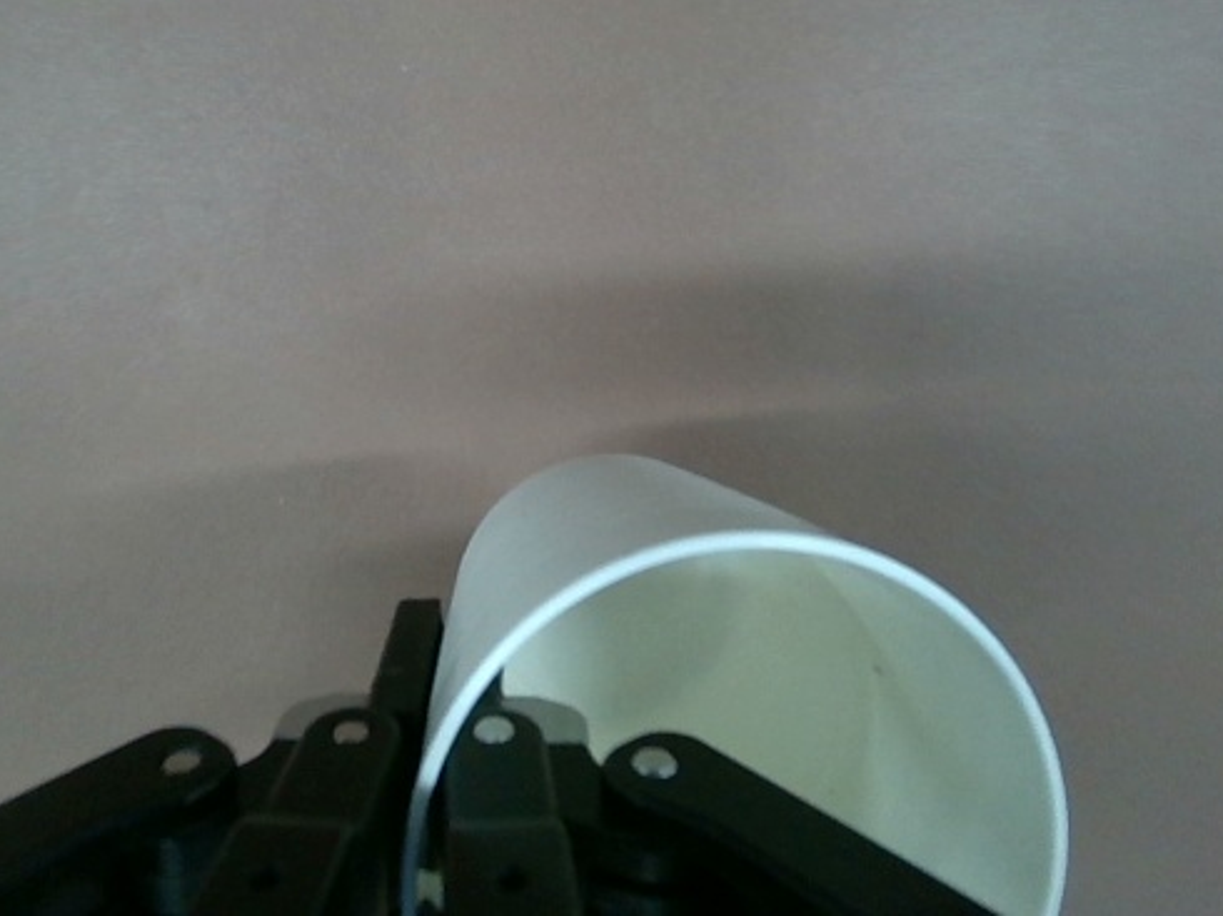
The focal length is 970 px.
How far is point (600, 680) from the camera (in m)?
0.195
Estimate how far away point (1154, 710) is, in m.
0.260
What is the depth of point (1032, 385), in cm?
25.3
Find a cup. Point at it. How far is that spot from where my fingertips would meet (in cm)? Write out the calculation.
Where the fingertips would meet: at (446, 693), depth ≈ 16.4 cm
Cup: at (789, 627), depth ≈ 18.0 cm
Forward = object depth − fingertip depth = 18.0 − 16.4 = 1.6 cm
Right of the fingertips ≈ 6.3 cm
Down from the fingertips ≈ -0.6 cm
Straight-line distance = √(forward² + right² + down²) = √(1.6² + 6.3² + (-0.6)²) = 6.5 cm
